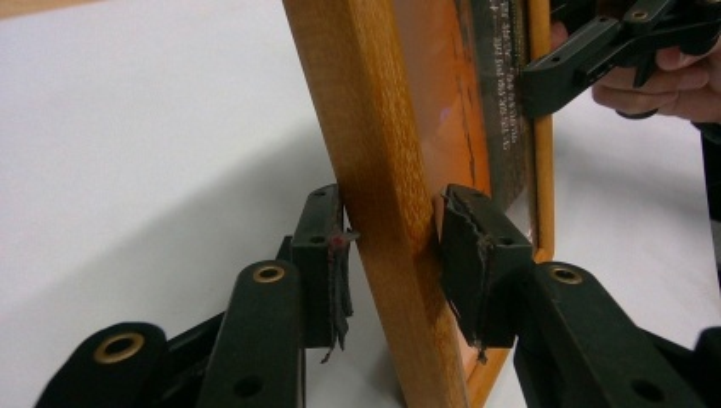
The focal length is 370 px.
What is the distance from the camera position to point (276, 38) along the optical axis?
0.32 metres

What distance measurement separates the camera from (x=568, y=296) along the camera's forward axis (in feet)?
0.20

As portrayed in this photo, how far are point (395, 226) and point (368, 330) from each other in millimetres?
91

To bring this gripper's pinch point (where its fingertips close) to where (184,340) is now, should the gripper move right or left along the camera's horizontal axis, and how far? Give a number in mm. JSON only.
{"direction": "left", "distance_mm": 39}

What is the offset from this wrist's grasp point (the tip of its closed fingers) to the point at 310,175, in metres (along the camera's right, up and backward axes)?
(-0.040, 0.023, -0.108)

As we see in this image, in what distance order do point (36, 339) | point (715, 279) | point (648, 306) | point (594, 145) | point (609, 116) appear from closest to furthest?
point (36, 339) < point (648, 306) < point (715, 279) < point (594, 145) < point (609, 116)

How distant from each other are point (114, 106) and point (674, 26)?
11.52 inches

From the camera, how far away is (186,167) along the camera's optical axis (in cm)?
20.5

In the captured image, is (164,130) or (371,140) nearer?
(371,140)

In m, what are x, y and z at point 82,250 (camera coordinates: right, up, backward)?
(-0.122, -0.021, -0.161)

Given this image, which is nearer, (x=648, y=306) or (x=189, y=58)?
(x=648, y=306)

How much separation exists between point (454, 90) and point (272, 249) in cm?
11.5

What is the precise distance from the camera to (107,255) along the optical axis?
0.532 feet

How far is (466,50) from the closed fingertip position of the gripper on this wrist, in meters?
0.06

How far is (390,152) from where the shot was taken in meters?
0.08

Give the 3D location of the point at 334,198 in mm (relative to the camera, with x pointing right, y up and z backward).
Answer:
(-6, 1, -92)

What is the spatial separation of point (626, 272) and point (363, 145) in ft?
0.73

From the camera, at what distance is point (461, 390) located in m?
0.12

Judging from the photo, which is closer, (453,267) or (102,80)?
(453,267)

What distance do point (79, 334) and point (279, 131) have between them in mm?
151

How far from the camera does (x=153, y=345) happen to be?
0.06 meters

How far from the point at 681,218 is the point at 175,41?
1.342 feet

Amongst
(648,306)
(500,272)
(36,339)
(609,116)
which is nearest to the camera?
(500,272)

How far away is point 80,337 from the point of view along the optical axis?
5.47 inches

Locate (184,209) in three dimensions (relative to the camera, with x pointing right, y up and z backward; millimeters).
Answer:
(-88, -3, -186)

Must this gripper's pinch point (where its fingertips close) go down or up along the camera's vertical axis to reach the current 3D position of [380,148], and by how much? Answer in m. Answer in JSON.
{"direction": "up", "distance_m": 0.019}

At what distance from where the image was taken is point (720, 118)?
0.21 metres
